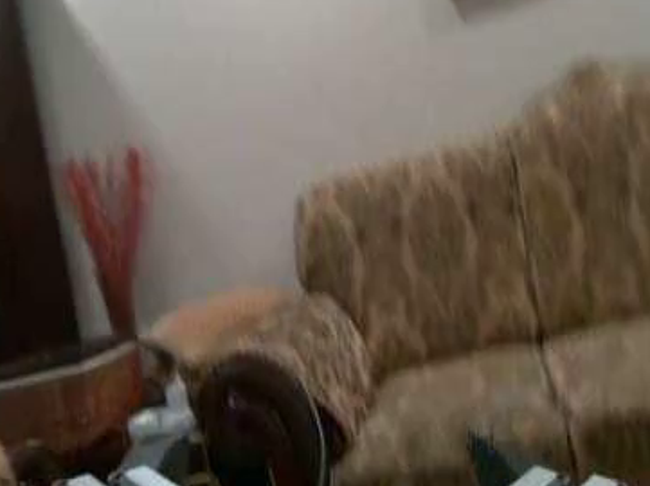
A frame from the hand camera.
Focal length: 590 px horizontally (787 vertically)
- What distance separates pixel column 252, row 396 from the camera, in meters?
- about 1.438 m
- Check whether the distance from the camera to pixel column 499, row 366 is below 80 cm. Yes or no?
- no
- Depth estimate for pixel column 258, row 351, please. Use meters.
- about 1.452 m
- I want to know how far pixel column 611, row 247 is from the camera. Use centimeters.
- about 173.4 cm
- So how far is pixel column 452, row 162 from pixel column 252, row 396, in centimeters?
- about 89.3 cm
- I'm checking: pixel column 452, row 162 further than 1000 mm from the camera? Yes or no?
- yes
